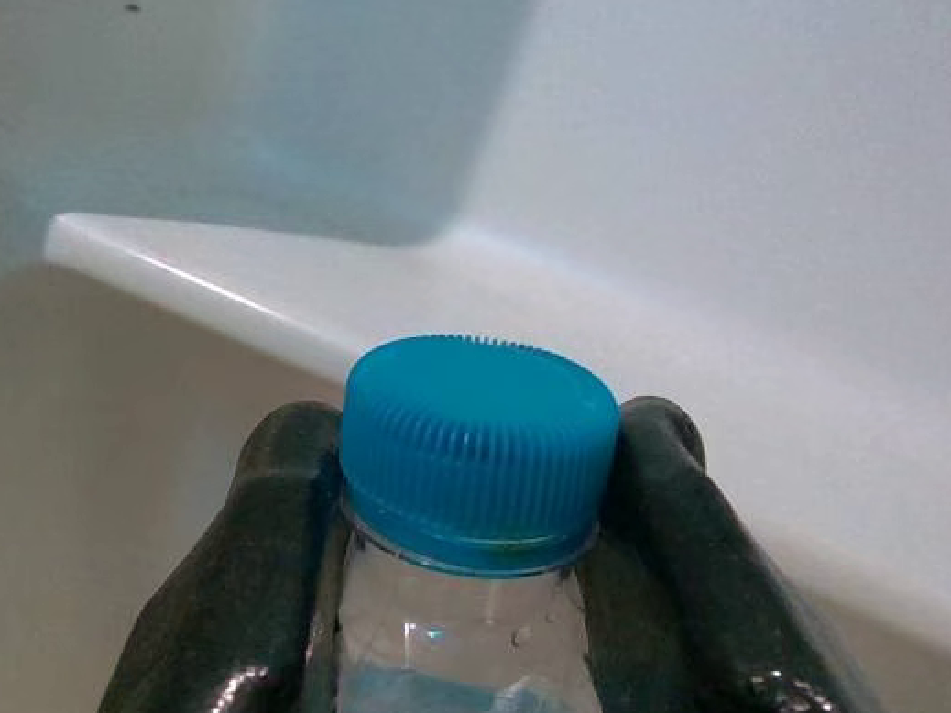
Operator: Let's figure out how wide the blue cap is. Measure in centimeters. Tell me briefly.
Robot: Just about 2.8 centimeters.
